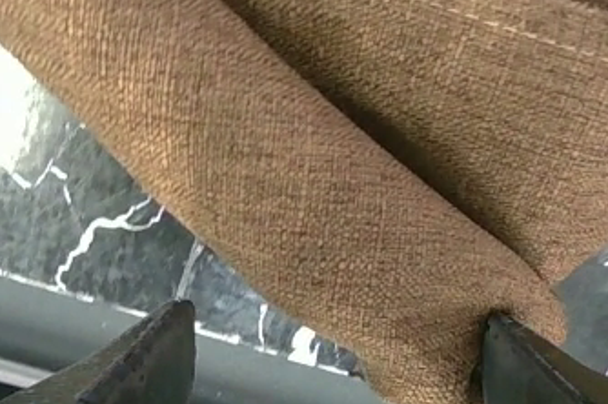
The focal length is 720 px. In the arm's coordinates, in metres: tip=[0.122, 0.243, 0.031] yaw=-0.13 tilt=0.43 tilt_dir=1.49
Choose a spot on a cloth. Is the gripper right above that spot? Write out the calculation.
Cloth: at (410, 42)
Spot straight below the gripper: (330, 329)
Gap right in the picture ≈ 0.015 m
Gap up in the picture ≈ 0.058 m
Picture right, in the arm's axes = (cos(yaw), sin(yaw)) = (cos(-0.13), sin(-0.13)) = (0.992, -0.130)
Picture up, in the arm's axes = (-sin(yaw), cos(yaw)) = (0.130, 0.992)
Move = gap right * picture right + gap up * picture up = 0.015 * (0.992, -0.130) + 0.058 * (0.130, 0.992) = (0.022, 0.056) m
Target = tip + move = (0.122, 0.243) + (0.022, 0.056) = (0.144, 0.299) m
Distance to move = sqrt(0.022^2 + 0.056^2) = 0.060 m
Lined up (within 0.02 m)? 0.060 >= 0.02, so no
